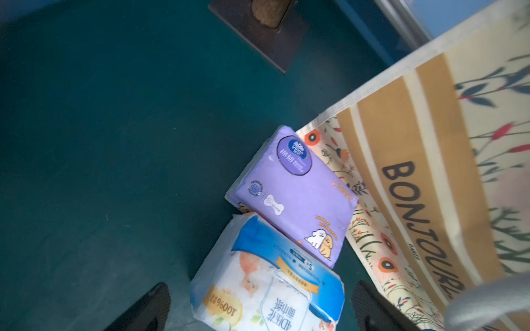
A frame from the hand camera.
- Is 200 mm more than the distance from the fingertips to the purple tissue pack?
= yes
